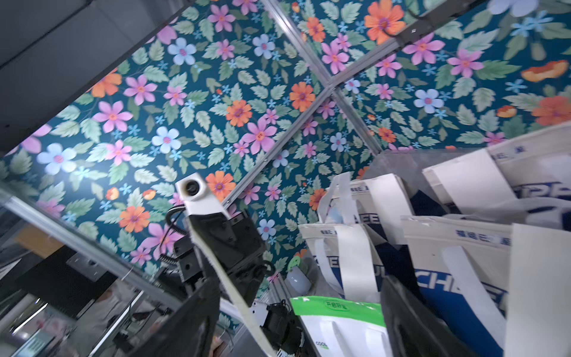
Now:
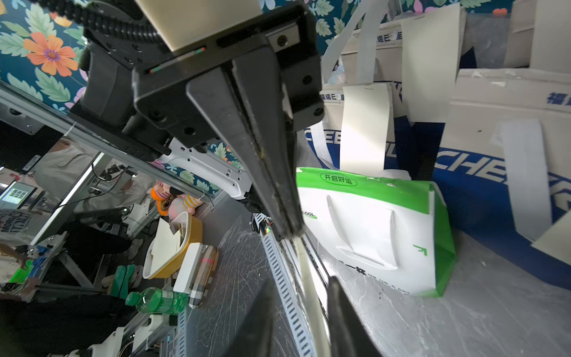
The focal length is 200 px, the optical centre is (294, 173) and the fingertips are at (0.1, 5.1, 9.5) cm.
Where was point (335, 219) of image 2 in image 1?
[344, 346]
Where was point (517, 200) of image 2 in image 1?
[476, 308]
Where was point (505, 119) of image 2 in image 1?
[442, 247]
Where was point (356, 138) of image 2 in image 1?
[351, 263]
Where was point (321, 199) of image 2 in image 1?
[328, 326]
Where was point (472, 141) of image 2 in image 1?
[434, 263]
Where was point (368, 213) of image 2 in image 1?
[366, 336]
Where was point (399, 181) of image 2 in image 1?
[375, 305]
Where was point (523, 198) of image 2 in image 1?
[479, 306]
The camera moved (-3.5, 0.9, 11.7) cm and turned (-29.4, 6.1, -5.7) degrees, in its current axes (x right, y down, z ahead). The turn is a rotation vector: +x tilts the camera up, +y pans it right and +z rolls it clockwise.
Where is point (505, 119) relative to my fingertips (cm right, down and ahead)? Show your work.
Match in image 1: (442, 247)
Lens distortion: small
Without the rotation = (442, 247) rotated by (29.4, -6.1, 5.7) degrees = (401, 151)
Disparity in x = 401 − 505 = -104 px
Pixels from centre = 401 − 294 = 107 px
Depth = (focal length × move right − pixels from centre × move ahead) / disparity = (200 × (-3.5) − 107 × 11.7) / (-104) = (-700 − 1251.9) / (-104) = -1951.9 / (-104) = 18.8 cm
Right of the camera ≈ 19.9 cm
Down from the camera ≈ -4.8 cm
Offset = (right, down, depth) − fingertips = (19.9, -4.8, 18.8) − (0.1, 5.1, 9.5) = (19.8, -9.9, 9.3) cm
Between the fingers? no
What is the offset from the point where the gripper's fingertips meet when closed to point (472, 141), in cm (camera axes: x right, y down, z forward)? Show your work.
Match in image 1: (434, 263)
Lens distortion: small
Without the rotation = (434, 263) rotated by (29.4, -6.1, 5.7) degrees = (390, 163)
Disparity in x = 390 − 472 = -82 px
Pixels from centre = 390 − 294 = 96 px
Depth = (focal length × move right − pixels from centre × move ahead) / disparity = (200 × (-3.5) − 96 × 11.7) / (-82) = (-700 − 1123.2) / (-82) = -1823.2 / (-82) = 22.2 cm
Right of the camera ≈ 19.7 cm
Down from the camera ≈ -3.3 cm
Offset = (right, down, depth) − fingertips = (19.7, -3.3, 22.2) − (0.1, 5.1, 9.5) = (19.6, -8.4, 12.7) cm
Between the fingers? no
